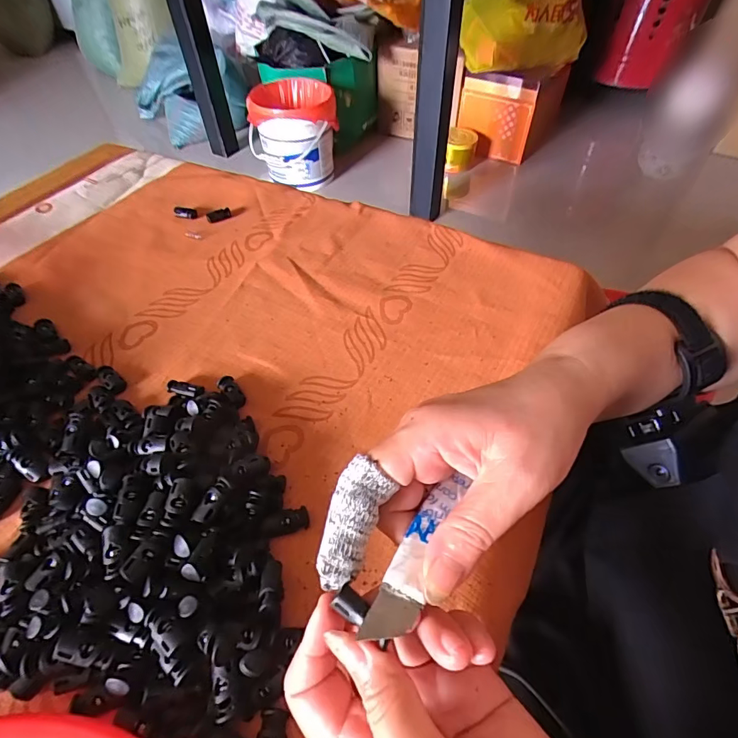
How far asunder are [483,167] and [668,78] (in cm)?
80.7

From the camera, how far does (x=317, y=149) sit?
135.2cm

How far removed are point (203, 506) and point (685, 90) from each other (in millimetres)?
2282

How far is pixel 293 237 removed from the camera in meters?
0.457

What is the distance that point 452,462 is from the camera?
185 mm

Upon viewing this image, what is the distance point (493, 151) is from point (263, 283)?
1.464 m

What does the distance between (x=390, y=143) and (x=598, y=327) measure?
1.737 m

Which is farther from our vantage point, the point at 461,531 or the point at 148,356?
the point at 148,356

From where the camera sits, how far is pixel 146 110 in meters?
1.674

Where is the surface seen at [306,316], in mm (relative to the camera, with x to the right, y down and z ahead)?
(-56, -47, 388)

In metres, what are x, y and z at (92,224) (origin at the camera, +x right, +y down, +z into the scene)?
(-0.314, -0.164, 0.490)

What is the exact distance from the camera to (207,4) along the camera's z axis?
1.606m

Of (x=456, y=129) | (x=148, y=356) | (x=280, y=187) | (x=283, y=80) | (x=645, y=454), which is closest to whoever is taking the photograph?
(x=645, y=454)

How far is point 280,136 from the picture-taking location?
4.261 feet

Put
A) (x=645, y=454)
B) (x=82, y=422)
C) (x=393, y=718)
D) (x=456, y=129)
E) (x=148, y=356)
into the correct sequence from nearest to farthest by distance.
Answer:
(x=393, y=718) → (x=645, y=454) → (x=82, y=422) → (x=148, y=356) → (x=456, y=129)

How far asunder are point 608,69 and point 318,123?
130.2cm

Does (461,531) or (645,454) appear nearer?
(461,531)

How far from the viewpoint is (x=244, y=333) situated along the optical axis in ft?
1.230

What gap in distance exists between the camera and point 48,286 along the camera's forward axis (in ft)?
1.379

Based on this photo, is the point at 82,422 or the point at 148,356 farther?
the point at 148,356

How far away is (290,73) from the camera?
52.26 inches

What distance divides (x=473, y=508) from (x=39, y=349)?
365 millimetres

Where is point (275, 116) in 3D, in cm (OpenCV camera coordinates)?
(-26.9, -72.3, 123.6)
